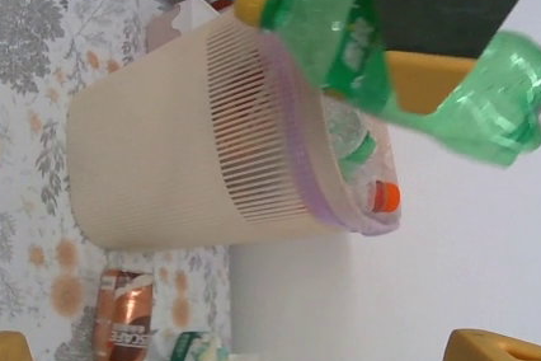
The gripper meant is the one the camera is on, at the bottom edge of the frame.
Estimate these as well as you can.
Q: What vertical jog, in the gripper's own frame, puts the fingertips in line with the green bottle @ 325,20?
A: Approximately 31 mm up.
Q: Which way must you shift to be aligned with the green bottle @ 325,20: left or right?
A: Easy: right.
